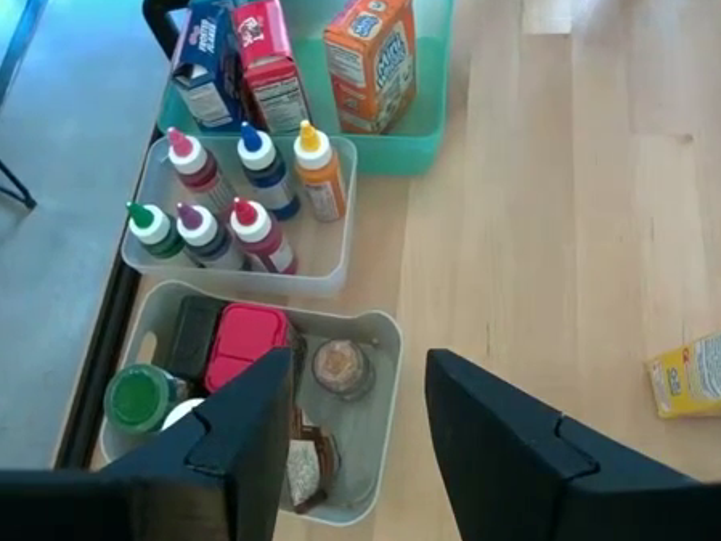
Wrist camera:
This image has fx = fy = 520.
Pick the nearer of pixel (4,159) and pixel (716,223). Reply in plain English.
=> Pixel (716,223) is nearer.
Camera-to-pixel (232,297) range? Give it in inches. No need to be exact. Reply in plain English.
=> Maybe 17 in.
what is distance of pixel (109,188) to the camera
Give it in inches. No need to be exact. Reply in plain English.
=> Roughly 61 in.
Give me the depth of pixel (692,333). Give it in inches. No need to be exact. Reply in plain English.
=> I'd estimate 16 in.
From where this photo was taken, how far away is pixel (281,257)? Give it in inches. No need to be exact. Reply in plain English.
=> I'd say 17 in.
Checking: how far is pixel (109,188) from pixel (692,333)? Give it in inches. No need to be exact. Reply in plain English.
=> About 61 in.
